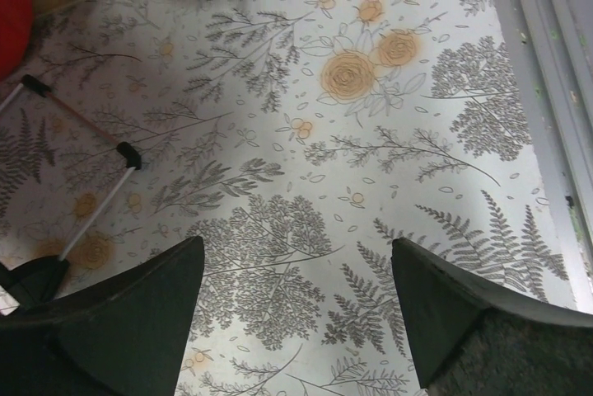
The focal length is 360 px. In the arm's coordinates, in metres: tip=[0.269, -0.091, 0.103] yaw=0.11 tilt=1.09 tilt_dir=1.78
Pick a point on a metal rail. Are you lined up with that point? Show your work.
Metal rail: at (572, 148)
Spot straight below the gripper: (325, 255)
Offset right in the picture ≈ 0.172 m
Offset up in the picture ≈ 0.073 m
Picture right, in the arm's axes = (cos(yaw), sin(yaw)) = (cos(0.11), sin(0.11)) = (0.994, 0.110)
Picture up, in the arm's axes = (-sin(yaw), cos(yaw)) = (-0.110, 0.994)
Move = offset right · picture right + offset up · picture up = 0.172 · (0.994, 0.110) + 0.073 · (-0.110, 0.994) = (0.163, 0.091) m
Target = tip + move = (0.269, -0.091) + (0.163, 0.091) = (0.432, 0.000) m
Length of the move = √(0.163² + 0.091²) = 0.187 m
Lined up (within 0.02 m)? 0.187 ≥ 0.02, so no
